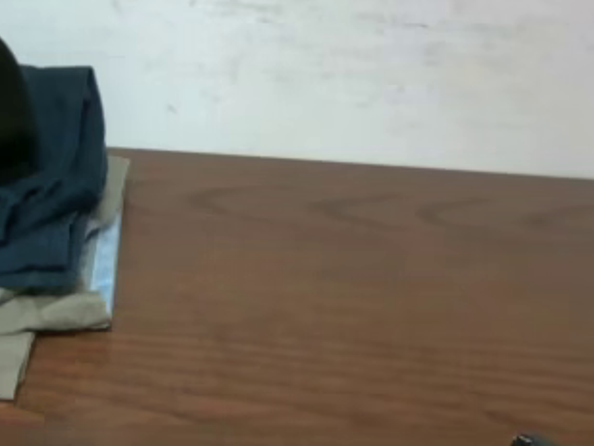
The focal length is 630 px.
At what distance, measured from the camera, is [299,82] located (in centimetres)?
59.6

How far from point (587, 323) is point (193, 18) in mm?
392

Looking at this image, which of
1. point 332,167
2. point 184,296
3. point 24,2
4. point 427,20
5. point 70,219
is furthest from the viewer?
point 332,167

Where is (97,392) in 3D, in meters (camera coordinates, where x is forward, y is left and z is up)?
(0.316, 0.105, -0.090)

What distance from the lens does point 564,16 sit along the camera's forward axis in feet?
2.01

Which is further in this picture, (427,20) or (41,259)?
(427,20)

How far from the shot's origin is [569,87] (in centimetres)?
65.2

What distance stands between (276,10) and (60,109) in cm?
21.6

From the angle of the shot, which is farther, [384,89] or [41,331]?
[384,89]

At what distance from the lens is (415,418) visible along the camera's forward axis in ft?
1.14

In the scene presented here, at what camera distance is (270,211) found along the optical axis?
530 mm

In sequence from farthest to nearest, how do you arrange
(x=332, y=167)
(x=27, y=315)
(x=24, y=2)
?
1. (x=332, y=167)
2. (x=24, y=2)
3. (x=27, y=315)

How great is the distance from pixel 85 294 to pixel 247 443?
4.94 inches

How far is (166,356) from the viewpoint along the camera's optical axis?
0.35 meters

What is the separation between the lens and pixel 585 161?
2.295 ft

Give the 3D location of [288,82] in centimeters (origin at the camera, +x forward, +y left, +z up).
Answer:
(59.3, 1.1, 13.0)

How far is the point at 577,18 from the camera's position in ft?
2.03

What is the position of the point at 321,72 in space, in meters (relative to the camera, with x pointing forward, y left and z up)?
(0.596, -0.019, 0.139)

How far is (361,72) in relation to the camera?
603 millimetres

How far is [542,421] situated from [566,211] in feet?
1.03

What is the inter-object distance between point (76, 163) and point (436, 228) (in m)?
0.30

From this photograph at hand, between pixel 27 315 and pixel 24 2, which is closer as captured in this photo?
pixel 27 315

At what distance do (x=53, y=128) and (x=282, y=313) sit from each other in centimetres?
21.3
